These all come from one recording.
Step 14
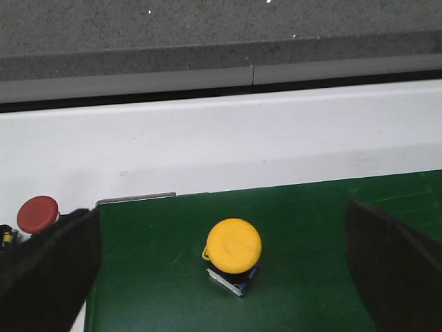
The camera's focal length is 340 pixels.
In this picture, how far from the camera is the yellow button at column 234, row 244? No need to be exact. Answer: approximately 251mm
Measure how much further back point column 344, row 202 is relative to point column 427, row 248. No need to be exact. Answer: approximately 251mm
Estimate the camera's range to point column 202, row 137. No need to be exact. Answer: approximately 454mm
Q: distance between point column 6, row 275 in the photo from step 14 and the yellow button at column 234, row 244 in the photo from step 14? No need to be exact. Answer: approximately 200mm
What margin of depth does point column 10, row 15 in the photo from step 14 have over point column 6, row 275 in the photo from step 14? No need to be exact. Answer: approximately 390mm
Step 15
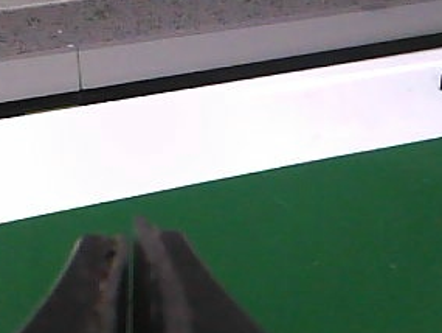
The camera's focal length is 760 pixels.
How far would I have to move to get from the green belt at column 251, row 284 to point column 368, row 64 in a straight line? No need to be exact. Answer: approximately 327mm
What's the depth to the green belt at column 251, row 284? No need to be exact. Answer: approximately 374mm
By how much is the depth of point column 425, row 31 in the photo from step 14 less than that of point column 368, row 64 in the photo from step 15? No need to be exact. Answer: 230mm
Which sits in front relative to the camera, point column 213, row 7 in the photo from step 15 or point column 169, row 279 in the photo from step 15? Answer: point column 169, row 279 in the photo from step 15
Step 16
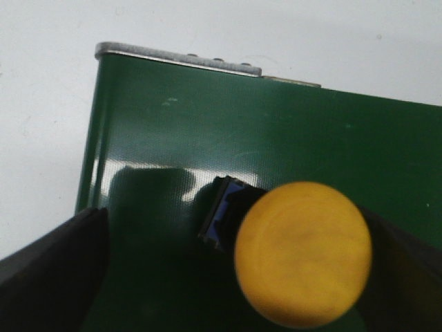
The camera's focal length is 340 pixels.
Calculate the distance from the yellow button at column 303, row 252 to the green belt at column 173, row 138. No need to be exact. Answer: approximately 87mm
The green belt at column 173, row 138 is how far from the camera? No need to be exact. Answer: approximately 159mm
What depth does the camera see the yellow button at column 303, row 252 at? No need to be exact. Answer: approximately 93mm
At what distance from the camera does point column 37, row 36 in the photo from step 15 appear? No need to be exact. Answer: approximately 542mm
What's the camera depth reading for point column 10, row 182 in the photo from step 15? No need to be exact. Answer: approximately 526mm
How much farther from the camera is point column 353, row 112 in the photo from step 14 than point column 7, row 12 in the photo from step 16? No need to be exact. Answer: 248mm
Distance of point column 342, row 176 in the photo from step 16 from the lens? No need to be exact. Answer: approximately 171mm
